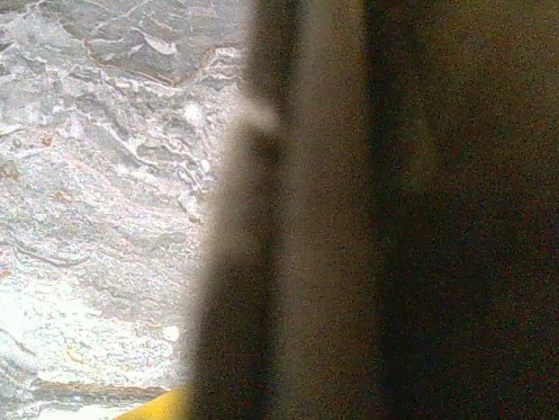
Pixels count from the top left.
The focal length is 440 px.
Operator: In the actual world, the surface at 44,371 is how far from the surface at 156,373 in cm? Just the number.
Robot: 7.1
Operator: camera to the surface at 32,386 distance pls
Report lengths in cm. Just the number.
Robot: 27.9
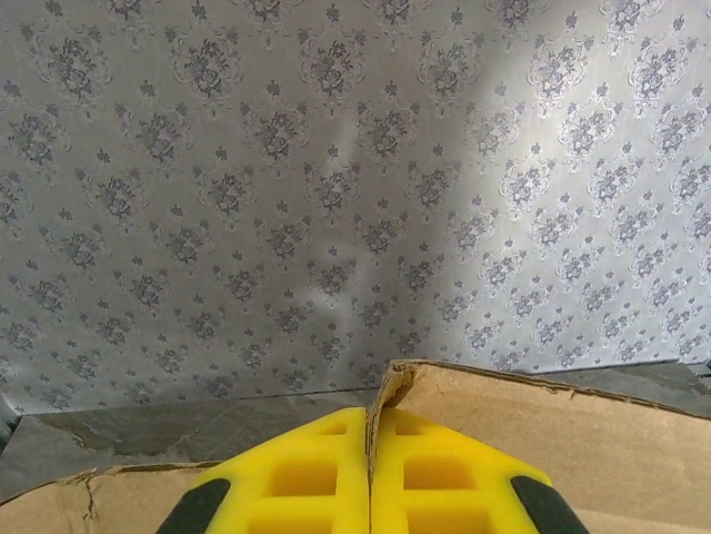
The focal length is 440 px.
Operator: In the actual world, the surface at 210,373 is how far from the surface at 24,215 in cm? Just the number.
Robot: 31.2
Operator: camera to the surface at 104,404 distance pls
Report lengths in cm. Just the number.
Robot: 65.3
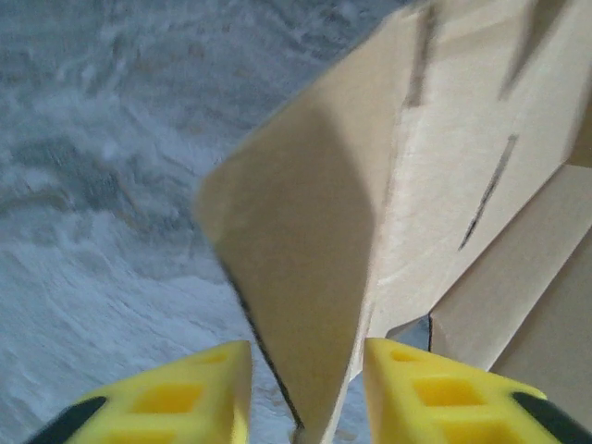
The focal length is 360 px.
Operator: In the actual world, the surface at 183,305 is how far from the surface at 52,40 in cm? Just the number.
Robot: 24.4
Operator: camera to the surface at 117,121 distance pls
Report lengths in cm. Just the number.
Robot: 28.0
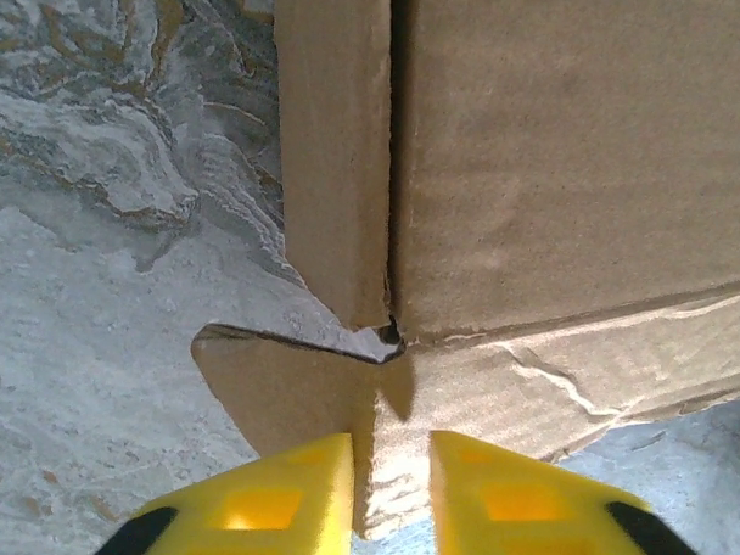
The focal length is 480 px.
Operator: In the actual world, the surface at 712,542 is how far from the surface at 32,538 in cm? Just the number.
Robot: 39.4
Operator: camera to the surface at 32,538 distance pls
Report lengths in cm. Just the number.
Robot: 13.0
